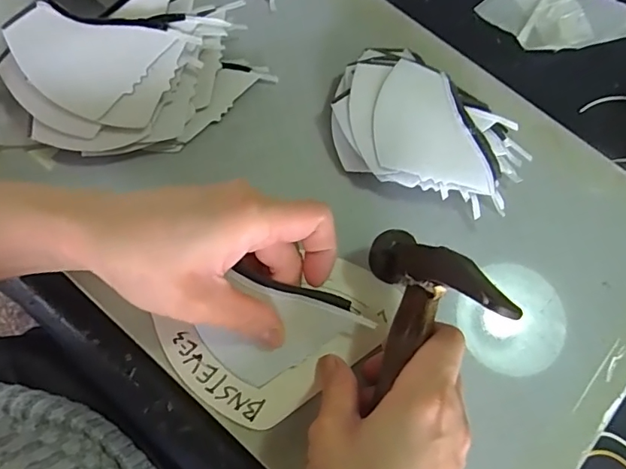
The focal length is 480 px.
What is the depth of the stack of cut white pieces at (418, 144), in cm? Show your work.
Opposite edges: (335, 87), (531, 159)
Actual size ≈ 13.3 cm
Apparent size = sqrt((531 - 335)^2 + (159 - 87)^2) = 209 px
Distance = focal length * actual size / apparent size = 480 * 13.3 / 209 = 30.5 cm
